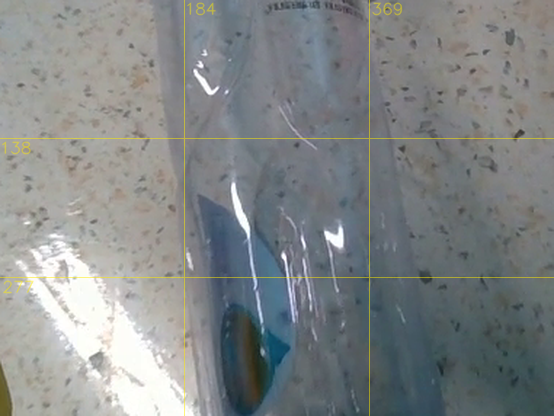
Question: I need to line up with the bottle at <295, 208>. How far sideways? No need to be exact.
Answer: right: 3 mm

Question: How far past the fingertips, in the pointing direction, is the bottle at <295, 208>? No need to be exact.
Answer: ~44 mm

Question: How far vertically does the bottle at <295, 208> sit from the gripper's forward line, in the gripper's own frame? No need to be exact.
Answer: up: 7 mm

